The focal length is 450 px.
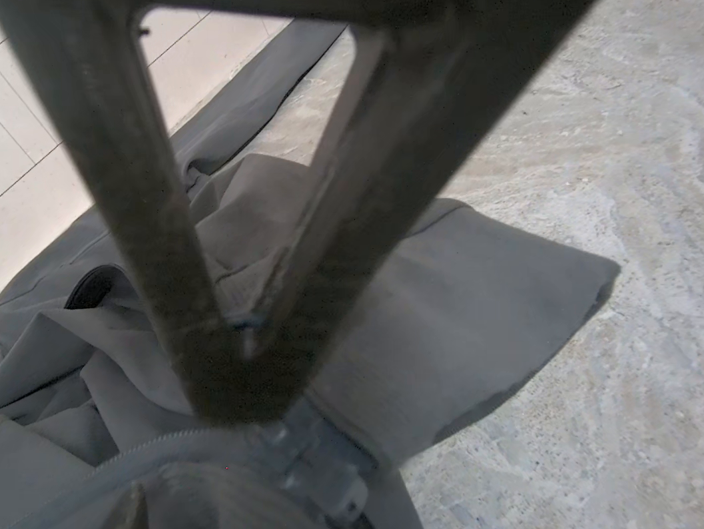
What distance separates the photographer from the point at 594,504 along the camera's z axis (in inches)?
7.48

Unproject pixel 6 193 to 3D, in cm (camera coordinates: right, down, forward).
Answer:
(-42.5, -8.2, 46.4)

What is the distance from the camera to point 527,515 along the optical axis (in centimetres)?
19.2

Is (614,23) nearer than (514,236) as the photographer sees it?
No

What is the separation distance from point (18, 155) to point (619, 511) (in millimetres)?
606

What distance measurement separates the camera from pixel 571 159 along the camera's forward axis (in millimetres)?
300

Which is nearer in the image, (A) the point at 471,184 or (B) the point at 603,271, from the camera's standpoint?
(B) the point at 603,271

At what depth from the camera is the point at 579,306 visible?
23.2 cm

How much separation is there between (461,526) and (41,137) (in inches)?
22.48

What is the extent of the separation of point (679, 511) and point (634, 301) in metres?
0.08

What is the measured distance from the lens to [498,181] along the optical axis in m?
0.31

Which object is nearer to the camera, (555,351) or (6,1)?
(6,1)

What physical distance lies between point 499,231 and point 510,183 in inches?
2.13

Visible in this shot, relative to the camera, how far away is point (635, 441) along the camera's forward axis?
0.20 meters

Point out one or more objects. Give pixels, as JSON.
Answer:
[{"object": "slider", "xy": [310, 473]}]

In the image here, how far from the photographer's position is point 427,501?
0.20m

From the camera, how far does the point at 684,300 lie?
229 mm

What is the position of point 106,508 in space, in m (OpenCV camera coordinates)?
(-0.103, 0.096, 0.171)
